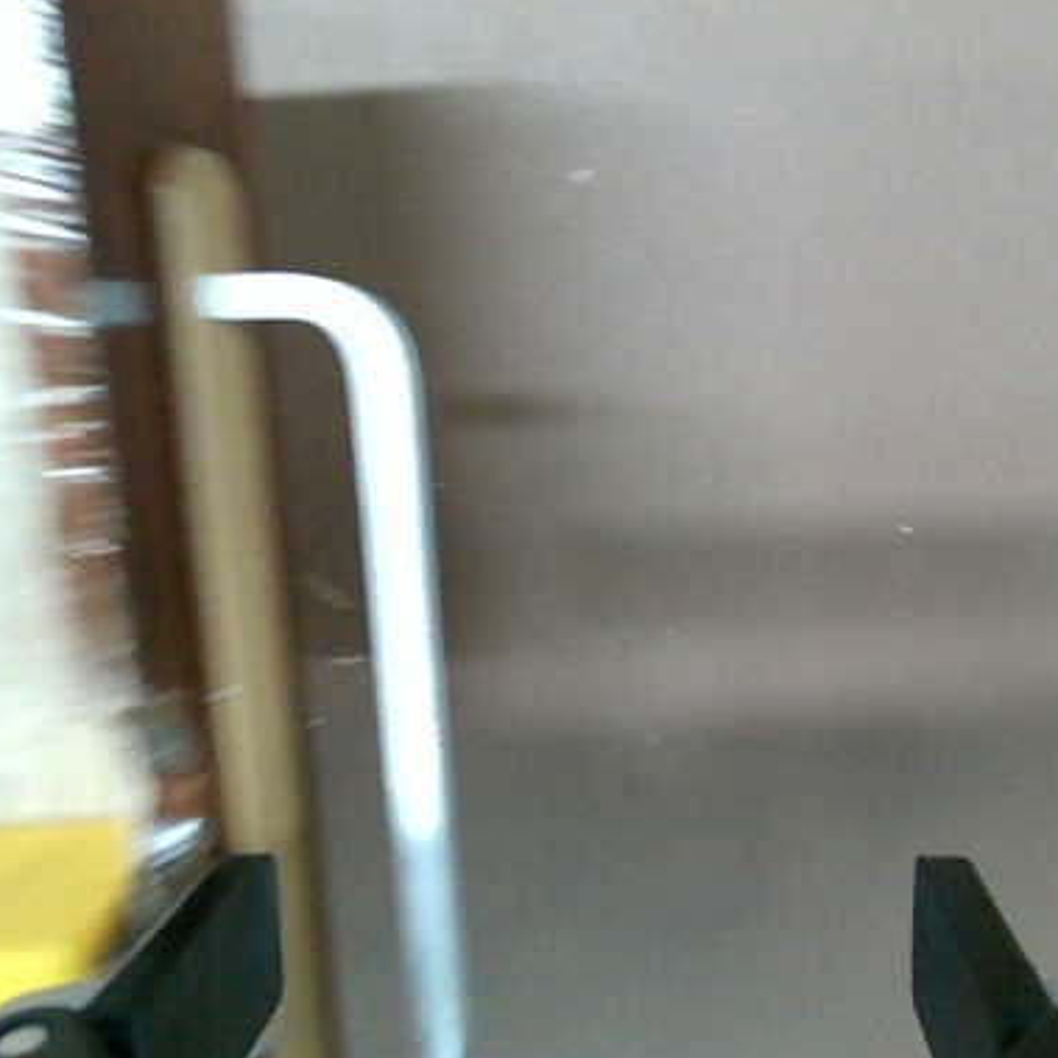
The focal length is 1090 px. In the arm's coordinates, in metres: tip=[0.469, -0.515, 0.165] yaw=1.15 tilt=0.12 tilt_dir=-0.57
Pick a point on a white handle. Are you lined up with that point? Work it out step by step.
White handle: pixel (400, 651)
Where the gripper would land: (631, 574)
Gap right in the picture ≈ -0.036 m
Gap up in the picture ≈ 0.028 m (as if seen from straight overhead; perspective puts the point's pixel below the landing spot)
Picture right, in the arm's axes = (cos(yaw), sin(yaw)) = (cos(1.15), sin(1.15)) = (0.408, 0.913)
Picture up, in the arm's axes = (-sin(yaw), cos(yaw)) = (-0.913, 0.408)
Move = gap right × picture right + gap up × picture up = -0.036 × (0.408, 0.913) + 0.028 × (-0.913, 0.408) = (-0.040, -0.021) m
Goal = tip + move = (0.469, -0.515) + (-0.040, -0.021) = (0.429, -0.536) m
Length of the move = √((-0.040)² + (-0.021)²) = 0.045 m
Lined up (within 0.02 m)? 0.045 ≥ 0.02, so no
